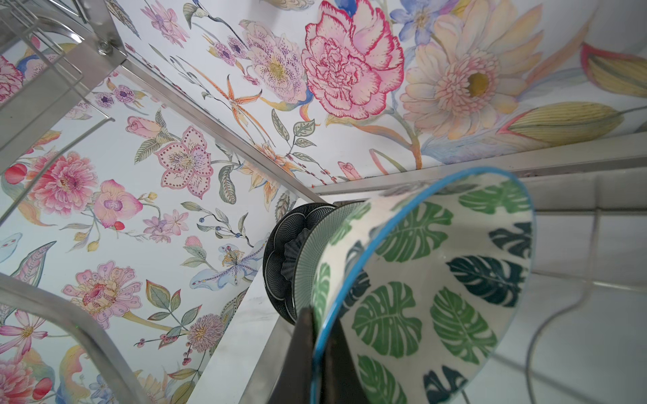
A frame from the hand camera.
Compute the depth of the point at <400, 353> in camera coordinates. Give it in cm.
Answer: Around 13.1 cm.
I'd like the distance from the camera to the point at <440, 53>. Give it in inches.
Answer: The point at <440, 53> sits about 8.1 in away.
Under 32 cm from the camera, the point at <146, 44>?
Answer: no
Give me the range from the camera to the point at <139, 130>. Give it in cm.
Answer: Roughly 56.9 cm.
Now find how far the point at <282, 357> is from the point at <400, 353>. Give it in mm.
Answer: Somewhere around 170 mm.
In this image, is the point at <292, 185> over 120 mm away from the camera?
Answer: yes
